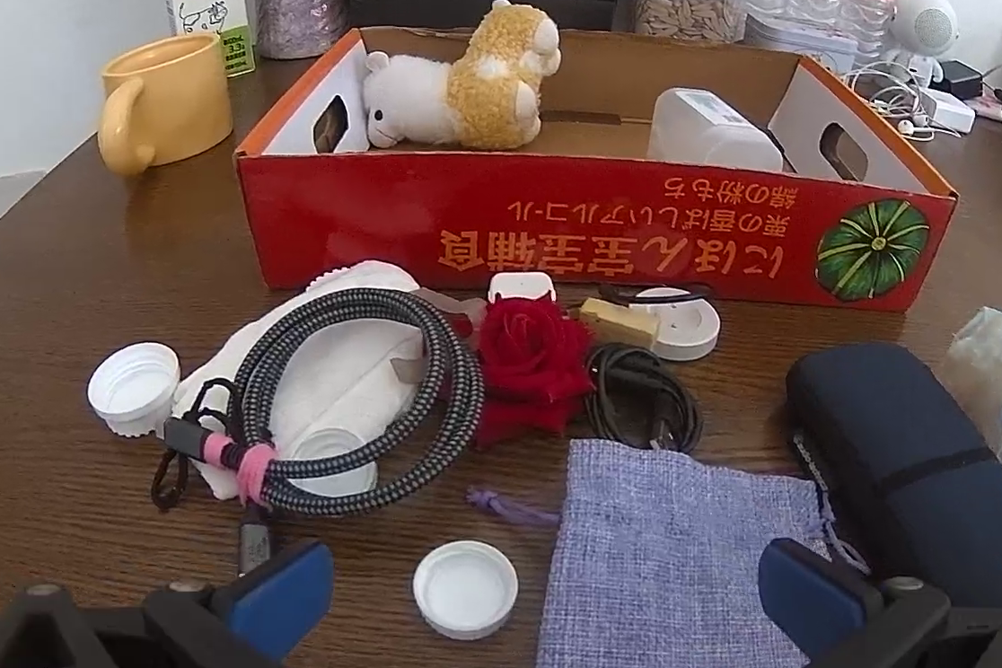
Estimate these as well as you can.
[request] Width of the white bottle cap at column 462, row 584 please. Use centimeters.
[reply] 3.0 cm.
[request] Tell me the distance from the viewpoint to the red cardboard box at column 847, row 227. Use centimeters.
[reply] 27.7 cm.
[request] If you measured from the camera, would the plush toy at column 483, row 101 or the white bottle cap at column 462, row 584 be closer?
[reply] The white bottle cap.
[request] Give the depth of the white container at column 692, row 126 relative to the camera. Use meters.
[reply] 0.318 m.
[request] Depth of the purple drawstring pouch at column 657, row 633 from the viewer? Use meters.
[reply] 0.179 m.
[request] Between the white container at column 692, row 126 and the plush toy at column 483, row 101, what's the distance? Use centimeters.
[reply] 13.1 cm.
